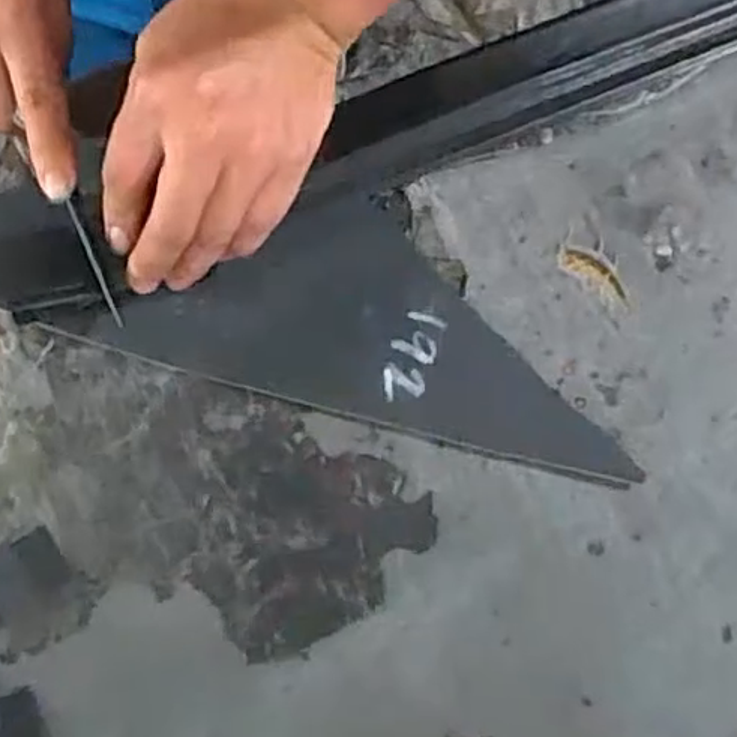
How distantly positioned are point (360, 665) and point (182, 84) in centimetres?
25.3

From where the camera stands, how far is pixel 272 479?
402mm

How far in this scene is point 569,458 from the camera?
0.41 metres

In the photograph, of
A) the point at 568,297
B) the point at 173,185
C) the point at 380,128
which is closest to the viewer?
the point at 173,185

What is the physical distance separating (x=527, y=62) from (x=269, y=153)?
5.09 inches

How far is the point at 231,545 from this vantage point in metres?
0.40

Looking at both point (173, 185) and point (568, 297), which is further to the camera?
point (568, 297)

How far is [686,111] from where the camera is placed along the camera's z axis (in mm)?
452

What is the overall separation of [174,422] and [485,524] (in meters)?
0.15

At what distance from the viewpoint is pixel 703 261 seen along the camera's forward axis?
0.44 metres

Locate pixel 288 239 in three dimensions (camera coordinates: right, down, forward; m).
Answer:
(-0.038, -0.062, 0.421)

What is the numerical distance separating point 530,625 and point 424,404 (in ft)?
0.35

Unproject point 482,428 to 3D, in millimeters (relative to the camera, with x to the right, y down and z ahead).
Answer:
(53, 28, 411)

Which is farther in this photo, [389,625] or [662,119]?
[662,119]

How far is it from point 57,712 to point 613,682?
0.24m

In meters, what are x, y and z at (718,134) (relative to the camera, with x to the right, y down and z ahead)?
(0.175, -0.117, 0.449)

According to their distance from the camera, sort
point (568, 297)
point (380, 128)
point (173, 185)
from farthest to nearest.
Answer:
1. point (568, 297)
2. point (380, 128)
3. point (173, 185)

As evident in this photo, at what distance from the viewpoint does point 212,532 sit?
396 mm

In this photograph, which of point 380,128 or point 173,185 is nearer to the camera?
point 173,185

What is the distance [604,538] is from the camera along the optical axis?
40.3cm

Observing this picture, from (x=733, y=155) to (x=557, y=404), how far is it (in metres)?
0.16

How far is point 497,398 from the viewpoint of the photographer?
1.362ft

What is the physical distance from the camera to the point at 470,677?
38.7cm
